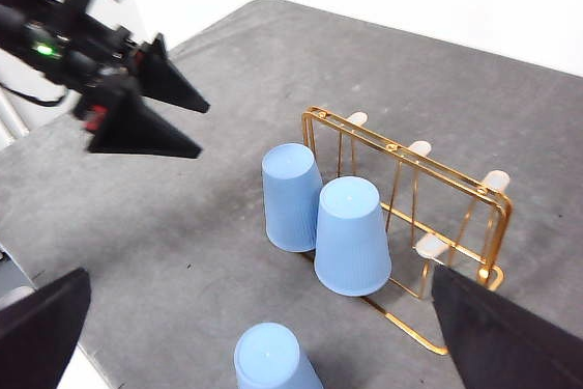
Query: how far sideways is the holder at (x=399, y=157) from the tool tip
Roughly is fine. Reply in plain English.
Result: Relative to the jaws, the side-to-side position of the holder at (x=399, y=157) is 5 inches to the right.
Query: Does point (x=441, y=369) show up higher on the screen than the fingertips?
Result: No.
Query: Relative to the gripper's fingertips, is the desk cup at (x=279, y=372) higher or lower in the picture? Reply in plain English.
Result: The desk cup at (x=279, y=372) is lower in the picture.
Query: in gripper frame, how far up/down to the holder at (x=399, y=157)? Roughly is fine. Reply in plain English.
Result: The gripper's vertical error to the holder at (x=399, y=157), expressed in its own frame, is 3 inches down.
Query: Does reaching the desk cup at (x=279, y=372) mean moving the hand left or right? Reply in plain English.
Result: To reach the desk cup at (x=279, y=372), the hand has to go right.
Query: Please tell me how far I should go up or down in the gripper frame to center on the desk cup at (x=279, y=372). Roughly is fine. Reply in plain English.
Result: The up/down offset of the desk cup at (x=279, y=372) from the tool axis, in the gripper frame, is 7 inches down.
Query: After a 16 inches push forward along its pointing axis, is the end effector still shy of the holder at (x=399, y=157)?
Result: No.
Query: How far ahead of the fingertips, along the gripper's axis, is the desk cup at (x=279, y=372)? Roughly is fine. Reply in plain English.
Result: The remaining forward travel before the fingers are even with the desk cup at (x=279, y=372) is 6 inches.
